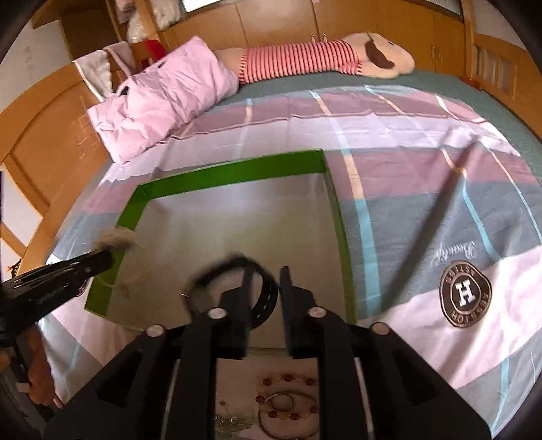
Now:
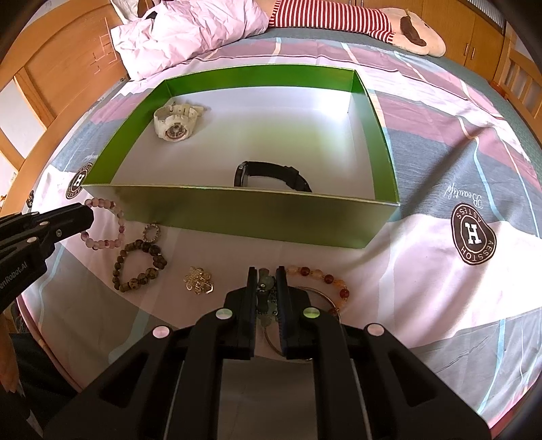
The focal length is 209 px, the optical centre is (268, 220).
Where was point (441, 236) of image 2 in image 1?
[428, 311]
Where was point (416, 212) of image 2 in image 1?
[396, 302]
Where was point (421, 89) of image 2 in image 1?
[399, 125]
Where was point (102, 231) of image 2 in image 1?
[112, 336]
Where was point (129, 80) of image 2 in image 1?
[113, 163]
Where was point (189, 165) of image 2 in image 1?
[177, 277]
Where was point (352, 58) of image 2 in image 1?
[323, 109]
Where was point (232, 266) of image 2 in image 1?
[228, 375]
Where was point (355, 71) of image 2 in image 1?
[320, 149]
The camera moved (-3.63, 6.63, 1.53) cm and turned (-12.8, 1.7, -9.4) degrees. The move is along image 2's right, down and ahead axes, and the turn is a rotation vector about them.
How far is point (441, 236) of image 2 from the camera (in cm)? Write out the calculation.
In image 1: (428, 311)
Lens distortion: too large to triangulate
Depth ≈ 16.3 cm
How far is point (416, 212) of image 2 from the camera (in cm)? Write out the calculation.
In image 1: (396, 302)
Lens distortion: too large to triangulate
Depth ≈ 16.3 cm
